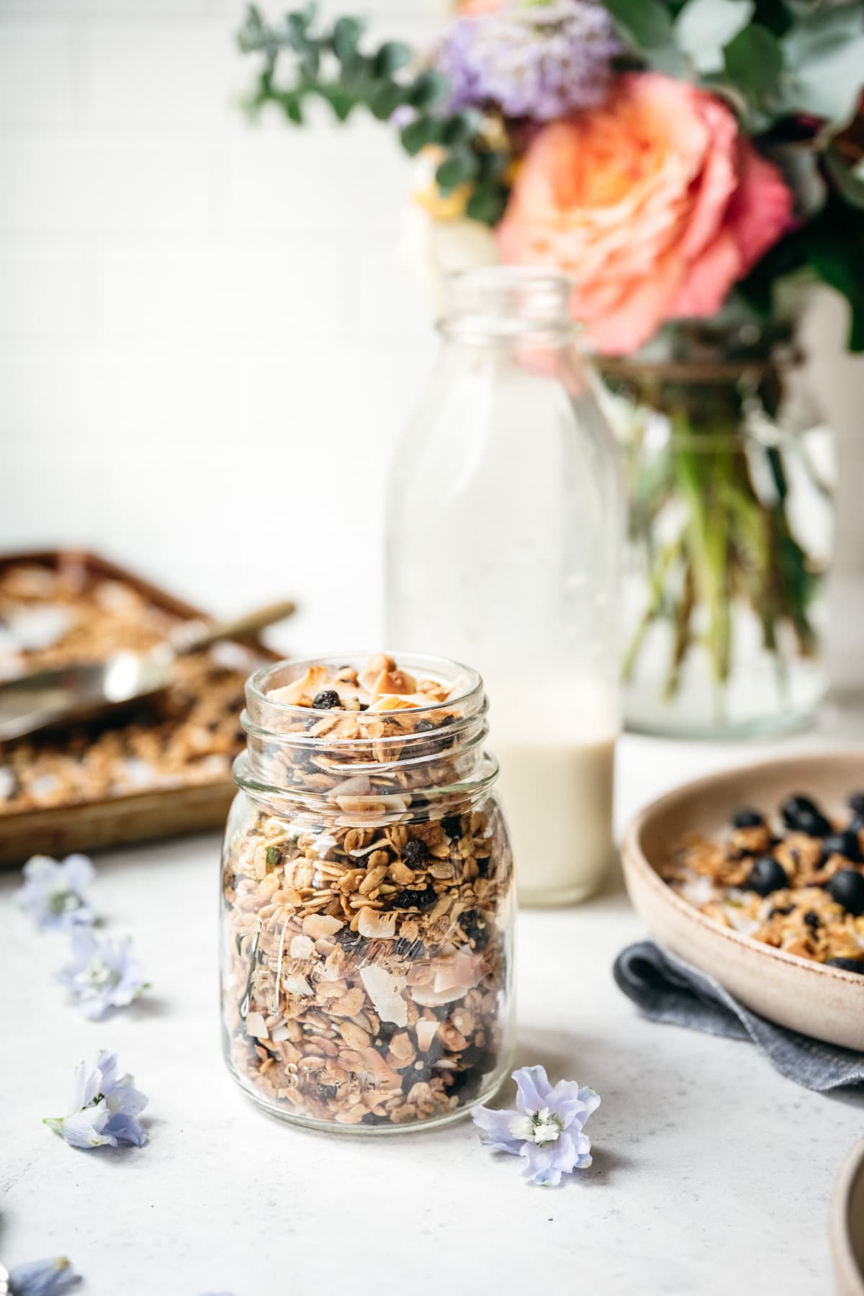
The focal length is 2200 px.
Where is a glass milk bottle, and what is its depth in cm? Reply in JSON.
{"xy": [517, 561], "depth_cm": 76.5}
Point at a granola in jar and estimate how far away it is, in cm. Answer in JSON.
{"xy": [366, 896], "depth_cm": 60.3}
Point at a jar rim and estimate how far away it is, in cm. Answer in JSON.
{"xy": [355, 659], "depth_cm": 68.3}
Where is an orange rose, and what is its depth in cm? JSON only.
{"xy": [645, 207], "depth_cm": 80.3}
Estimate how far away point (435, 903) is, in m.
0.61
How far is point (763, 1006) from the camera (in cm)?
65.2
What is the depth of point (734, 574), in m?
0.92
